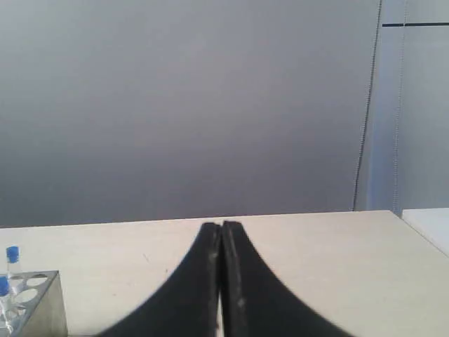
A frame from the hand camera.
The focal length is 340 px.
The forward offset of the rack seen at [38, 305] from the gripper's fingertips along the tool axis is 0.175 metres.
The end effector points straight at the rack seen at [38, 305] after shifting 0.182 metres left and 0.193 metres down.
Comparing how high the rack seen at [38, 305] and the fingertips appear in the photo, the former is lower.
